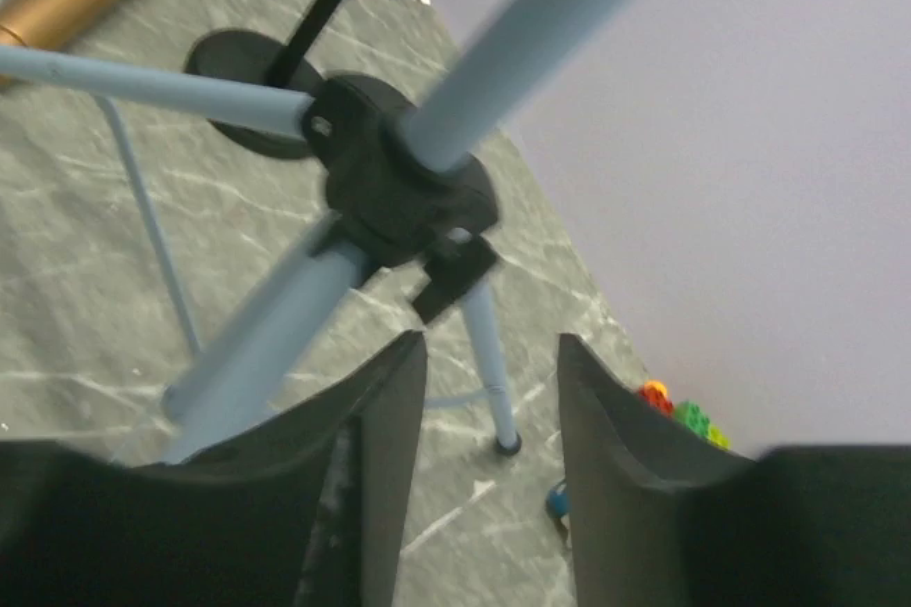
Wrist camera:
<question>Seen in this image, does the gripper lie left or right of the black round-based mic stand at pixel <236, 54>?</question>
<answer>Right.</answer>
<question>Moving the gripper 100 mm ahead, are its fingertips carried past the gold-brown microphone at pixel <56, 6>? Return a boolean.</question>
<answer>False</answer>
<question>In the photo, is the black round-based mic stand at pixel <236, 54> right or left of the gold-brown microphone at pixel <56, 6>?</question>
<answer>Right.</answer>
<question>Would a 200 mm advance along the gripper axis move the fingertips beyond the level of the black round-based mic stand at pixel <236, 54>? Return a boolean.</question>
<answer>False</answer>
